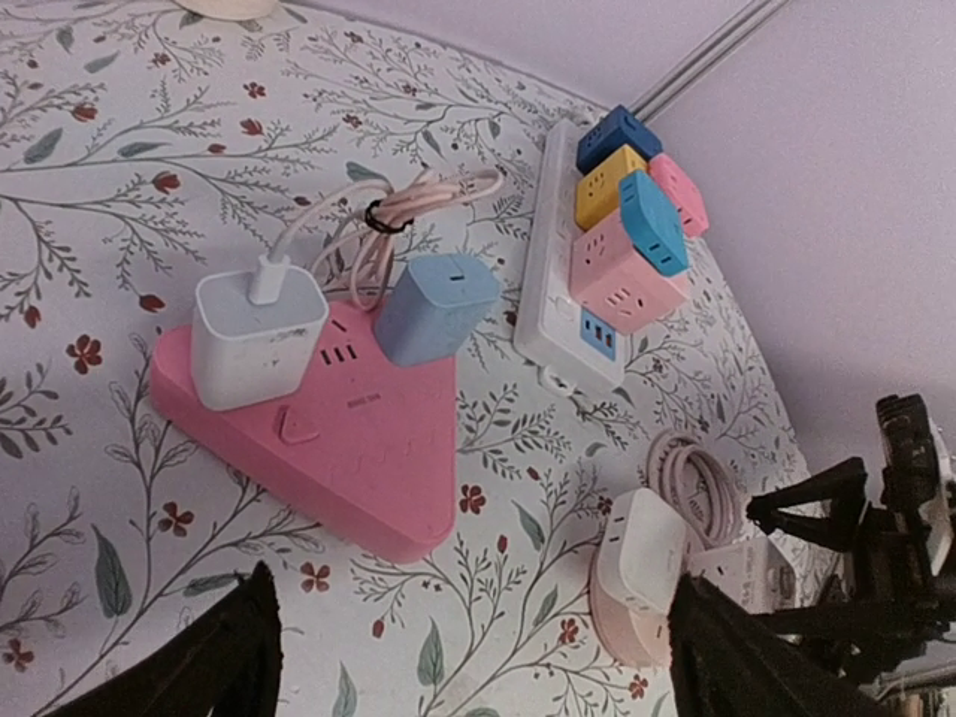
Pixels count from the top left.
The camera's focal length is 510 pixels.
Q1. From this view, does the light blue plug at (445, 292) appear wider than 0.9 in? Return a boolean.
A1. True

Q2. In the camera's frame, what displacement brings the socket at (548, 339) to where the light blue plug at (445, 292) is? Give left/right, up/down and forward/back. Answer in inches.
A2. 2.2 in to the left, 0.6 in up, 4.1 in back

